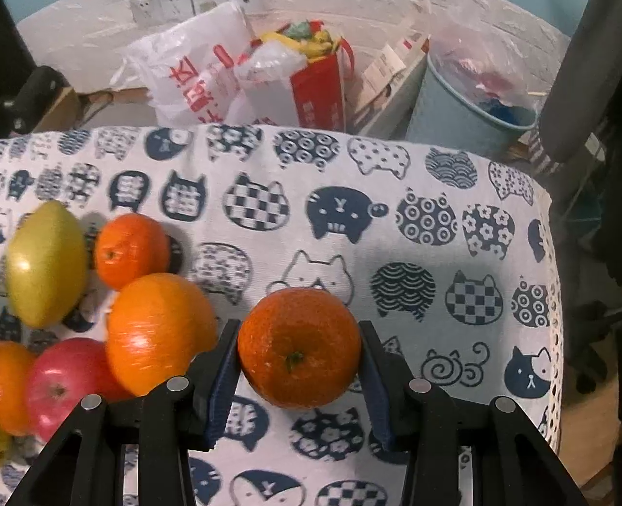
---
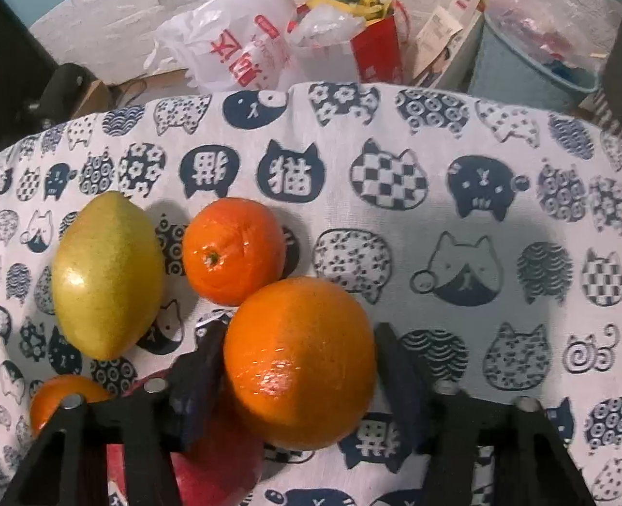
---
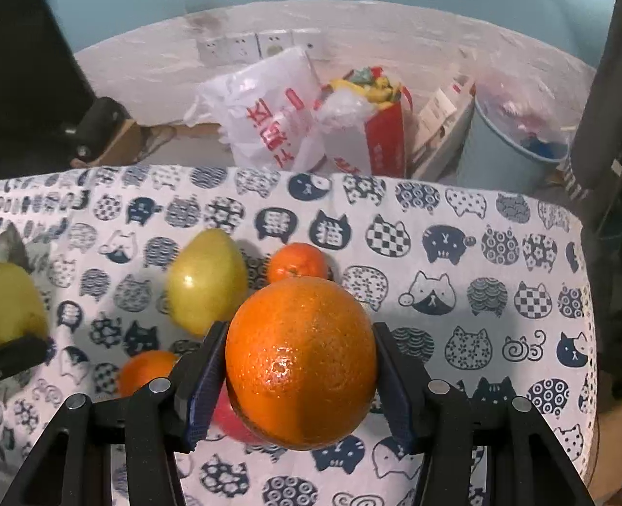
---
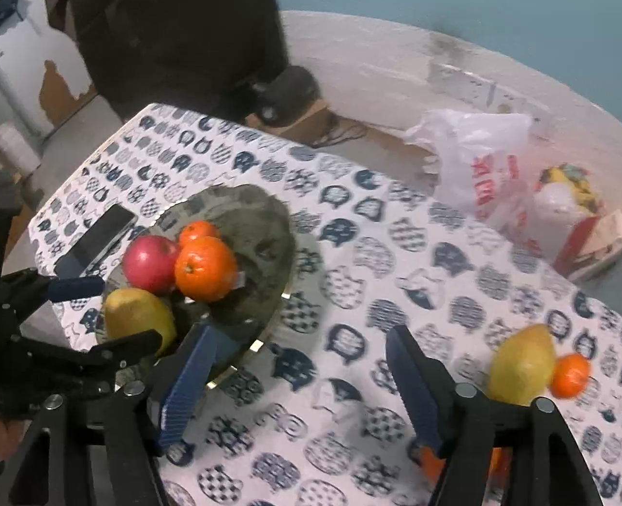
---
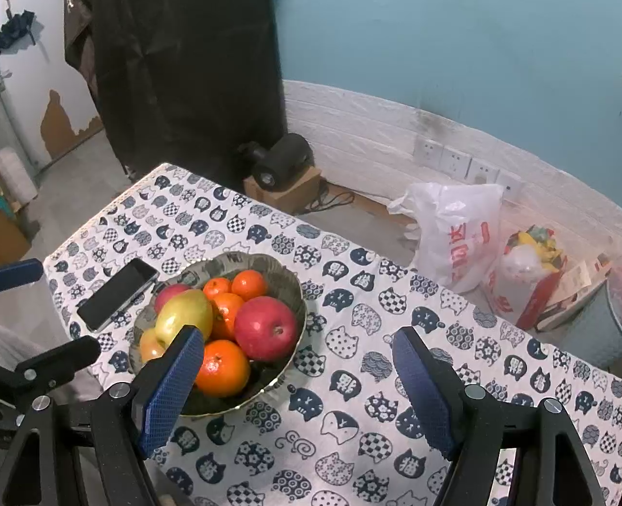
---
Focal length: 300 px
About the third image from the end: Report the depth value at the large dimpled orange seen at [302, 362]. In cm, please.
7.9 cm
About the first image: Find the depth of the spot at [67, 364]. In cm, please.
10.3 cm
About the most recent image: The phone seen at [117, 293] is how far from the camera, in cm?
43.1 cm
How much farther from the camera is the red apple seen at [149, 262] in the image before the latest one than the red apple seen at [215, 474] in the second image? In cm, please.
19.8 cm
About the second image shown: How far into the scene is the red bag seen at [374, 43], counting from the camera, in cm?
37.0 cm
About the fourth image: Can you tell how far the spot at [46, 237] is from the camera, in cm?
39.6 cm
